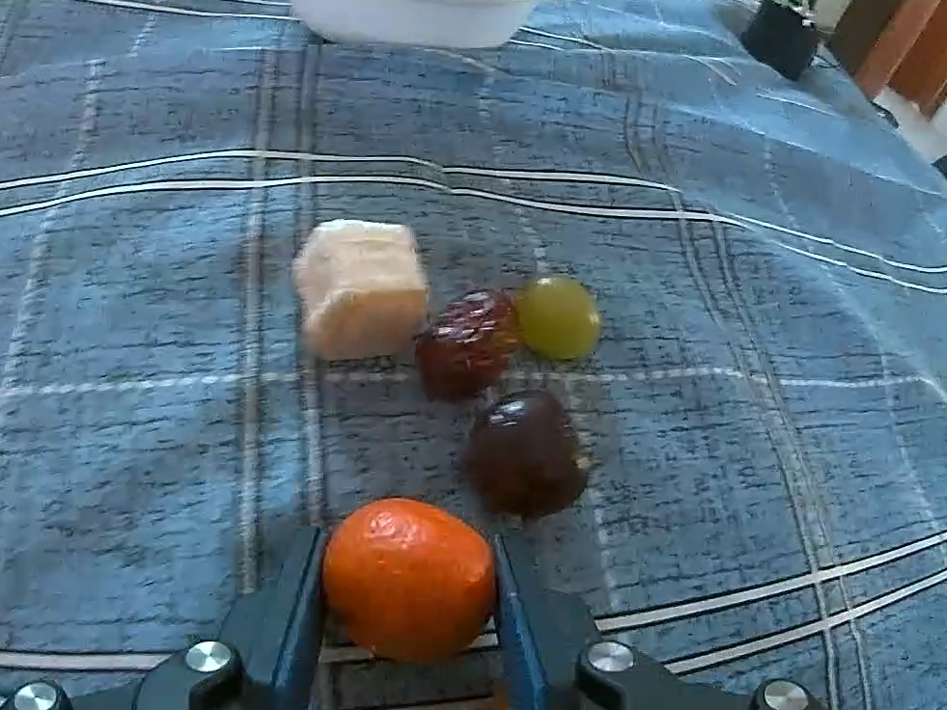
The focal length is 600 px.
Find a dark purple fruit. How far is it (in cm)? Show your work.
Position in the image: (528, 452)
Opposite edges: (503, 396), (540, 517)
Span in the image = √((540 - 503)² + (517 - 396)²) = 127 px
True span ≈ 2.9 cm
Depth = focal length × true span / span in the image = 600 × 2.9 / 127 = 13.7 cm
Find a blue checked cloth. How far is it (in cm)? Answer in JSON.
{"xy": [29, 338], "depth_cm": 13.9}
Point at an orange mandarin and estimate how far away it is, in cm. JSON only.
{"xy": [405, 588], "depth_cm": 9.6}
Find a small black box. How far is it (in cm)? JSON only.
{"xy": [784, 32], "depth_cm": 31.7}
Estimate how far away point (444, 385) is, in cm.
14.8
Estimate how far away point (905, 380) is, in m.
0.187
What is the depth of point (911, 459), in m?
0.174
